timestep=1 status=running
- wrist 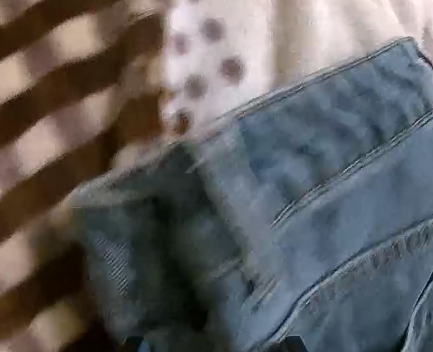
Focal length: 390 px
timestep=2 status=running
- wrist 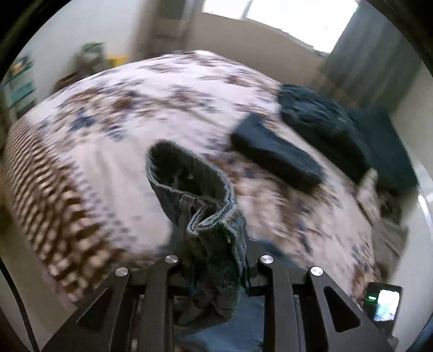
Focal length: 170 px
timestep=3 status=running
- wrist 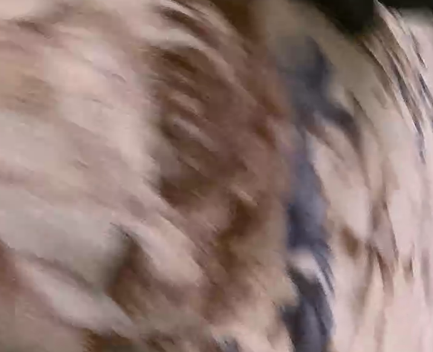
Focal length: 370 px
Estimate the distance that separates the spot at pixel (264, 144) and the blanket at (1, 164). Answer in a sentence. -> The vector from the spot at pixel (264, 144) to the blanket at (1, 164) has a length of 8.8 cm.
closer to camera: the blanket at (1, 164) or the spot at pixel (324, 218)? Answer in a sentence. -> Comparing the blanket at (1, 164) and the spot at pixel (324, 218), the smaller distance from the camera belongs to the blanket at (1, 164).
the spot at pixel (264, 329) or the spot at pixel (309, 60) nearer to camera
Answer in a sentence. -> Weighing the spot at pixel (264, 329) against the spot at pixel (309, 60) for camera distance, the nearer is the spot at pixel (264, 329).
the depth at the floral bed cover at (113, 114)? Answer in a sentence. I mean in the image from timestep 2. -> The distance between the lens and the floral bed cover at (113, 114) is 46.5 cm.
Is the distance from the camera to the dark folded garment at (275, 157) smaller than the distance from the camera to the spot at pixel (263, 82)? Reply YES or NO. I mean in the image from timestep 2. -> YES
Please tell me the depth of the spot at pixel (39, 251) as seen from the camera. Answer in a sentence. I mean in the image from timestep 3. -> The spot at pixel (39, 251) lies at roughly 7.9 cm from the camera.
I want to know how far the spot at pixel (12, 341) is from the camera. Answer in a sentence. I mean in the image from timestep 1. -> The spot at pixel (12, 341) is at a depth of 11.9 cm.
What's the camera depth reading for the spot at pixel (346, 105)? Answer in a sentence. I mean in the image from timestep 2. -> Along the camera's viewing axis, the spot at pixel (346, 105) is 118.0 cm out.
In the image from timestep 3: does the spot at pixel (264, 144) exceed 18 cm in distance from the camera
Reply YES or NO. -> NO
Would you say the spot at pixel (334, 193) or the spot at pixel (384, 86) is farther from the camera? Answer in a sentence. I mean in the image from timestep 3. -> Comparing the spot at pixel (384, 86) and the spot at pixel (334, 193), the more distant object is the spot at pixel (384, 86).
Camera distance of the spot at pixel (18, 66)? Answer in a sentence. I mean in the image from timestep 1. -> Looking through the camera, the spot at pixel (18, 66) is about 13.0 cm away.
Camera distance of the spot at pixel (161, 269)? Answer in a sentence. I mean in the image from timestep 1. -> The spot at pixel (161, 269) is at a depth of 12.8 cm.
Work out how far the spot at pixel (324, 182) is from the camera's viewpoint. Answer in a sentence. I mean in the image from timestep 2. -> The spot at pixel (324, 182) appears at a camera distance of 63.2 cm.
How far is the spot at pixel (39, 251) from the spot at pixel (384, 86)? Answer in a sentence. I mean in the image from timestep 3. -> The Euclidean distance from the spot at pixel (39, 251) to the spot at pixel (384, 86) measures 22.9 cm.
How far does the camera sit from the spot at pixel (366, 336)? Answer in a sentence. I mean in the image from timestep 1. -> From the lens, the spot at pixel (366, 336) is about 15.1 cm away.
